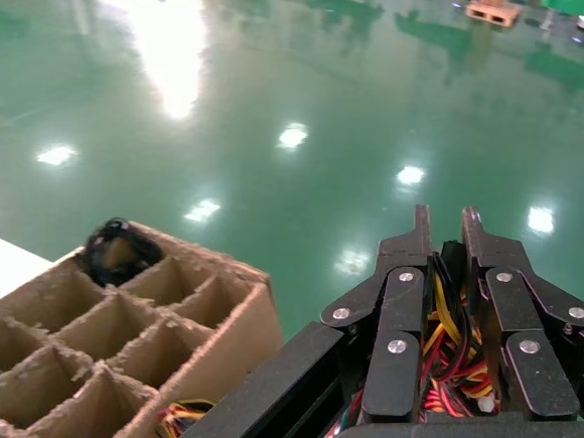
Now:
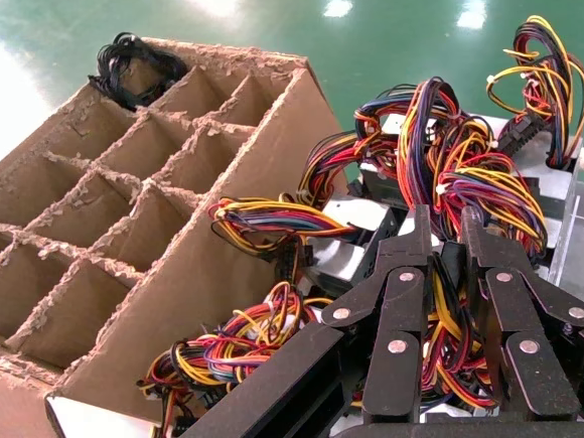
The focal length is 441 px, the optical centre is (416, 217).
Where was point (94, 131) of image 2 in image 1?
[59, 303]
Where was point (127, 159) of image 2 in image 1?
[85, 338]
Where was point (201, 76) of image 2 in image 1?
[173, 265]
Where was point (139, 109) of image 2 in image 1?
[109, 287]
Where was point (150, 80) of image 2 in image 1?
[125, 256]
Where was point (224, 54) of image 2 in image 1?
[198, 254]
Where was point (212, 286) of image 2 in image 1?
out of view
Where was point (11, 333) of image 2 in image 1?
out of view
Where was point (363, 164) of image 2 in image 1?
hidden
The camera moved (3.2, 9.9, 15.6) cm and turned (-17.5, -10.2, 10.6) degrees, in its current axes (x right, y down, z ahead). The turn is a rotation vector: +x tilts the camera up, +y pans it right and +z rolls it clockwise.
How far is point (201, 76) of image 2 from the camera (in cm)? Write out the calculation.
In image 1: (173, 265)
Lens distortion: small
Corrected for the turn = (173, 265) rotated by (17.5, 10.2, -10.6) degrees = (267, 165)
Parallax in y = 165 - 76 = 89 px
Pixels from centre = 165 - 217 = -52 px
Depth = (focal length · move down - pixels from centre · move ahead) / parallax = (441 · 9.9 - (-52) · 15.6) / 89 = (4365.9 - (-811.2)) / 89 = 5177.1 / 89 = 58.2 cm
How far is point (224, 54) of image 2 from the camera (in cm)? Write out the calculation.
In image 1: (198, 254)
Lens distortion: small
Corrected for the turn = (198, 254) rotated by (17.5, 10.2, -10.6) degrees = (285, 151)
Parallax in y = 151 - 54 = 97 px
Pixels from centre = 151 - 217 = -66 px
Depth = (focal length · move down - pixels from centre · move ahead) / parallax = (441 · 9.9 - (-66) · 15.6) / 97 = (4365.9 - (-1029.6)) / 97 = 5395.5 / 97 = 55.6 cm
